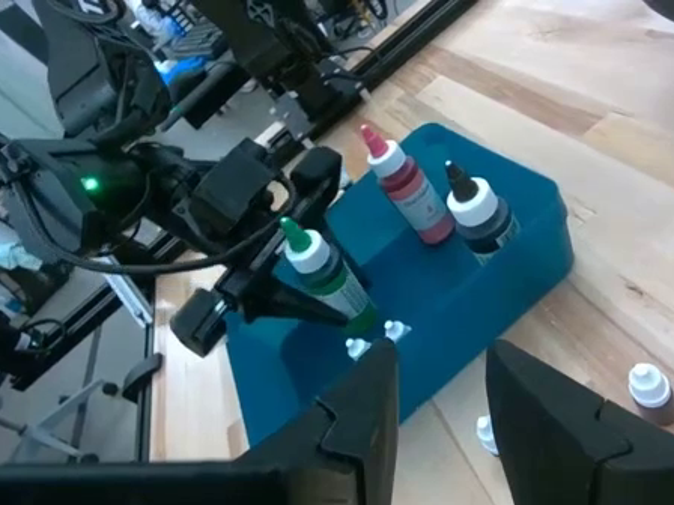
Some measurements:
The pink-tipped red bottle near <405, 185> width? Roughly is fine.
3 cm
